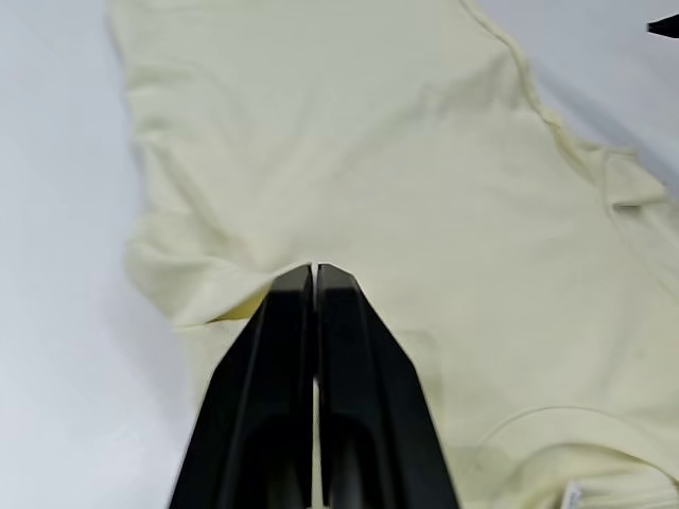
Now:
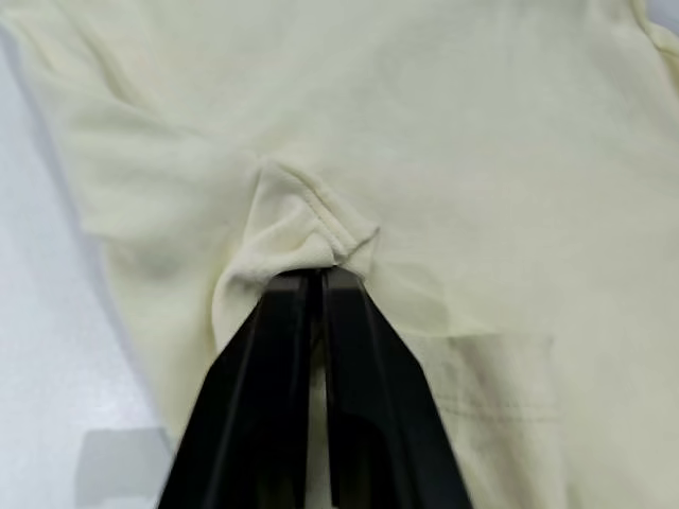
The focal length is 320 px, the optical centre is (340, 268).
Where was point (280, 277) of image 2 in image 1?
on the gripper
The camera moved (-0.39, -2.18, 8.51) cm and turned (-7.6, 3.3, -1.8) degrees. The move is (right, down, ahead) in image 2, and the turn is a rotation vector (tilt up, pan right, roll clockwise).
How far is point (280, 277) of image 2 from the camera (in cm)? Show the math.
Match in image 1: it moves with the camera, so can't triangulate
Depth by eye ≈ 8.0 cm
